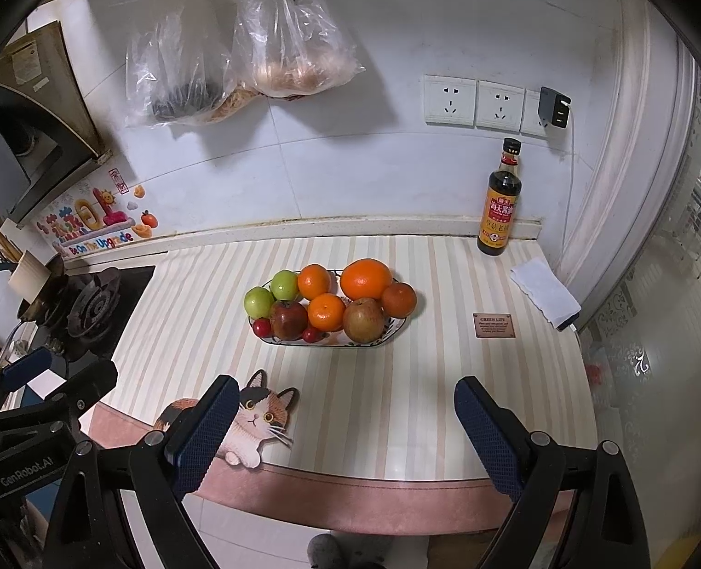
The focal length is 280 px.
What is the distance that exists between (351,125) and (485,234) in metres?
0.329

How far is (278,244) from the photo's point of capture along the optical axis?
64.0 centimetres

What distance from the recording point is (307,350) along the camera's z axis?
45.6cm

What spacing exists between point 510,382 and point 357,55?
56.2 centimetres

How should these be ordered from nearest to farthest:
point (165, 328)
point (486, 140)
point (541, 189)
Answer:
point (486, 140)
point (541, 189)
point (165, 328)

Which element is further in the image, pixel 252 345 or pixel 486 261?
pixel 486 261

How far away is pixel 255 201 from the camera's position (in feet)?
1.922

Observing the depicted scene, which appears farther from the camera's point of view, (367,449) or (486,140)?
(486,140)

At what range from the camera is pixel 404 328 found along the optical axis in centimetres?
46.2

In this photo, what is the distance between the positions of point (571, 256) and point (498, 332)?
251mm

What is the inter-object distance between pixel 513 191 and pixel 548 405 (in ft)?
1.194

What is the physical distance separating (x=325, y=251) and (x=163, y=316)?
402 millimetres

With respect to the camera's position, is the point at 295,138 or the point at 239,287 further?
the point at 239,287

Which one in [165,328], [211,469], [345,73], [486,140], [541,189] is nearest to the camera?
[345,73]

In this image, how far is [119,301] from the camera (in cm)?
59.7

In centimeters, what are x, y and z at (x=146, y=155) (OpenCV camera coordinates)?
(-46.3, -30.3, 47.5)

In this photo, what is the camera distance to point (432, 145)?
17.87 inches

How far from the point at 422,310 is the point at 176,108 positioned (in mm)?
525

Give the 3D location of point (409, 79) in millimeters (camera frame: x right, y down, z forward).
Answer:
(95, -330, 361)

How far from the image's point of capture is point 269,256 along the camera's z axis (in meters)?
0.618

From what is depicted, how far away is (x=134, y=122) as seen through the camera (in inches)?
11.46

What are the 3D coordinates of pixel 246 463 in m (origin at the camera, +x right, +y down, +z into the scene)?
(-0.153, 0.263, 0.337)

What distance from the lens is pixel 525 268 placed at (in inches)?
19.43
